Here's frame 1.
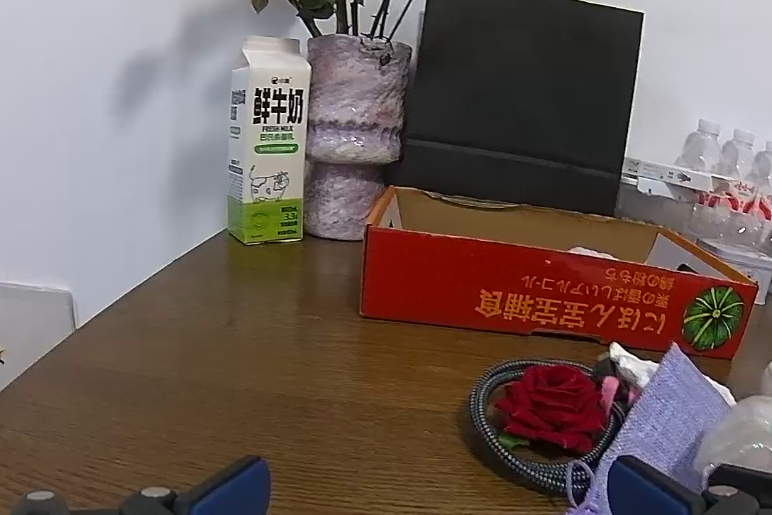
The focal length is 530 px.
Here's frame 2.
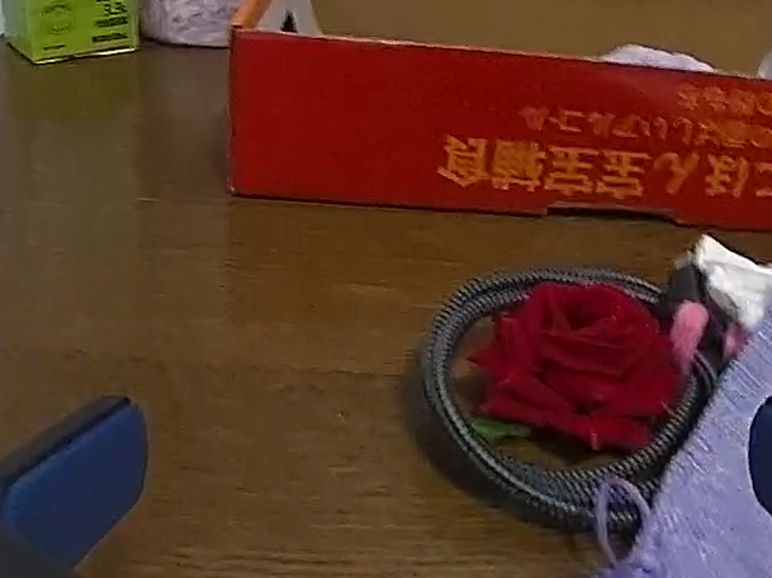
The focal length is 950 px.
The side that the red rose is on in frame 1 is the right.
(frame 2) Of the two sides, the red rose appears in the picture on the right.
